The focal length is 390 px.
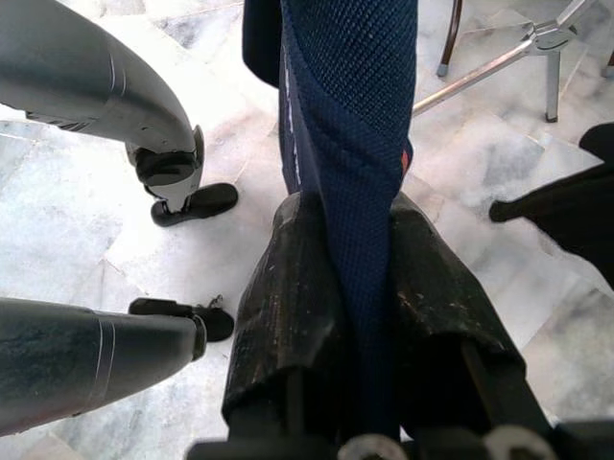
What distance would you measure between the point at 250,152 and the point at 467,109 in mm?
544

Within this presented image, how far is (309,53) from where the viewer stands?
64mm

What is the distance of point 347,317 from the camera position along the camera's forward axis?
5.8 cm

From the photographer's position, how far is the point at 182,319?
43.9 cm

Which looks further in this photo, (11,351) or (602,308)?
(602,308)

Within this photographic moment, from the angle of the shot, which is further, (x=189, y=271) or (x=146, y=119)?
(x=189, y=271)

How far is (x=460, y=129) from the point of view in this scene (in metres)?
0.94

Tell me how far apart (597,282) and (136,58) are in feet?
3.33

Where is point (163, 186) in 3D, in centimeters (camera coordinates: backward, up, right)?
(-50.5, 5.2, -19.0)

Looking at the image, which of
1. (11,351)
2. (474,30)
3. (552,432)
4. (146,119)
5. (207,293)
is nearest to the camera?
(552,432)

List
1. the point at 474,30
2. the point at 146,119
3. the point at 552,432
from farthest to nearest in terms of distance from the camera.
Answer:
the point at 474,30 → the point at 146,119 → the point at 552,432

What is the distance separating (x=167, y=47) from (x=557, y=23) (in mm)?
832

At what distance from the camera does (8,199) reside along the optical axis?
2.723 feet

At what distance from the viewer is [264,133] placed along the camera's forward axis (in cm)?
89.6

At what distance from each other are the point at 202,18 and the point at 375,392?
3.634 ft

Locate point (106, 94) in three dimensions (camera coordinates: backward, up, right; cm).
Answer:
(-29.6, 10.2, -15.7)

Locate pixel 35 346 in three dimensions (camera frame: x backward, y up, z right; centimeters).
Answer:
(-24.1, -7.6, -17.3)

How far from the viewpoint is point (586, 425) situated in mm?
60

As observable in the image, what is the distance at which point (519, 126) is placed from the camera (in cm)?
94.9

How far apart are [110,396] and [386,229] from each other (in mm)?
320

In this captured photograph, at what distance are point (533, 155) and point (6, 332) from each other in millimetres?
1036

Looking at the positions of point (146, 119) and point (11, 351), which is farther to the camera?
point (146, 119)

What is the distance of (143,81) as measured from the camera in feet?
1.08
